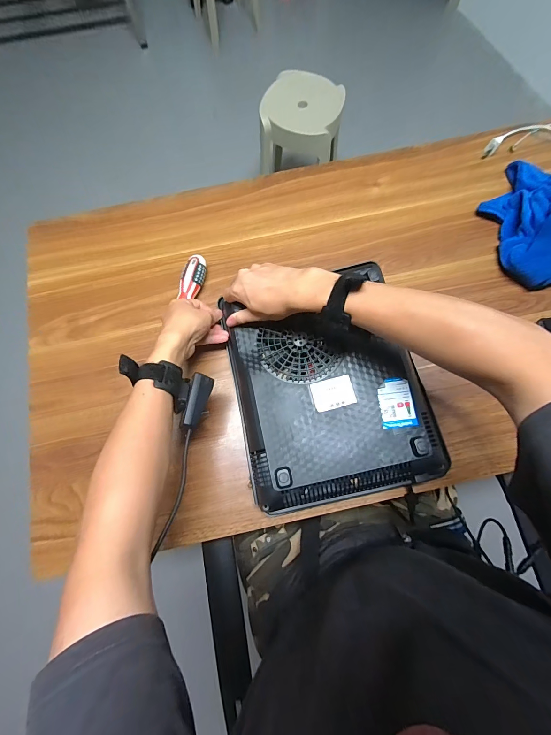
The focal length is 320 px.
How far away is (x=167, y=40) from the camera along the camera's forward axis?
1.745 metres

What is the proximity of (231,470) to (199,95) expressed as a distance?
230.4 cm

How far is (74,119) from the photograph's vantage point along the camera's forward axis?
1.925m

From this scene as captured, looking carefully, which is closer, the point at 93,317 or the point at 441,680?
the point at 441,680

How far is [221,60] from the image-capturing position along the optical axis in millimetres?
1795

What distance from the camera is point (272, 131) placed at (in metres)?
1.041

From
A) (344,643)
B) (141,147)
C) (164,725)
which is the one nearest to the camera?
(164,725)

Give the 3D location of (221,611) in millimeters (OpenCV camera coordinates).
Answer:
(-86, 386, 510)

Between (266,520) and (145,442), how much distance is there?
8.97 inches

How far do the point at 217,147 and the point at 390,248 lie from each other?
6.663 feet

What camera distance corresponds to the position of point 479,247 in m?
0.558

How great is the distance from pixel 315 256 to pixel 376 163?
227 mm

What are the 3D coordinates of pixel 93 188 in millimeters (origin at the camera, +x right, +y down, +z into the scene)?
(-1200, -1182, 2125)

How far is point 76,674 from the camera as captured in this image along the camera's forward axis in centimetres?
21.1

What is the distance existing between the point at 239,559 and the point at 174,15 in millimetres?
2579

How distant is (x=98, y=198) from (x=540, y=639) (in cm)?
271.8

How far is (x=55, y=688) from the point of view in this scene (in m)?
0.206

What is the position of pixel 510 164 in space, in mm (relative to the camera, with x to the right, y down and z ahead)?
(432, -374, 591)

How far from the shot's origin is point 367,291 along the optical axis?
13.69 inches

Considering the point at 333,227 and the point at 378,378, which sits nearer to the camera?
the point at 378,378

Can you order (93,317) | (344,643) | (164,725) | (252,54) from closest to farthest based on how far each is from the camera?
(164,725), (344,643), (93,317), (252,54)

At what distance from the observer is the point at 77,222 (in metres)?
0.595

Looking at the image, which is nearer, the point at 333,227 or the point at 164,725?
the point at 164,725
